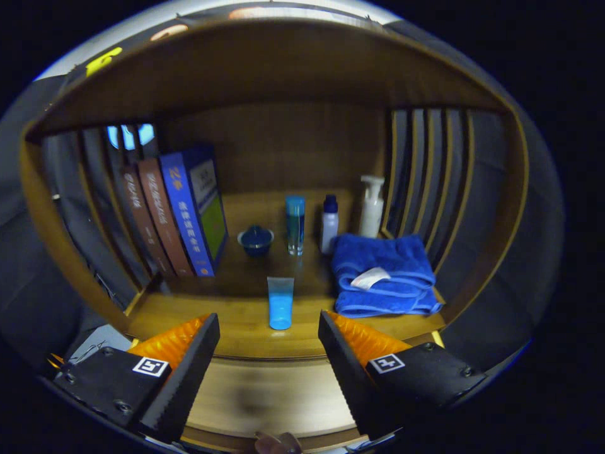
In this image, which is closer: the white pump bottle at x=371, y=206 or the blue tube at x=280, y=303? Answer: the blue tube
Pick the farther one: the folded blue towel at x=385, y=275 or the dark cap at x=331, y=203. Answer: the dark cap
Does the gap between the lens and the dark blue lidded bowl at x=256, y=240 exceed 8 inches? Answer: yes
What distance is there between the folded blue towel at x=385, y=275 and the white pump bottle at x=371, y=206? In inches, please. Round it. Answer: 8 inches
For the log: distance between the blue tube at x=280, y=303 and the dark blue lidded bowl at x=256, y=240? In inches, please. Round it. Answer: 6 inches
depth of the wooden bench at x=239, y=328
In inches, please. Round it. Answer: 10 inches
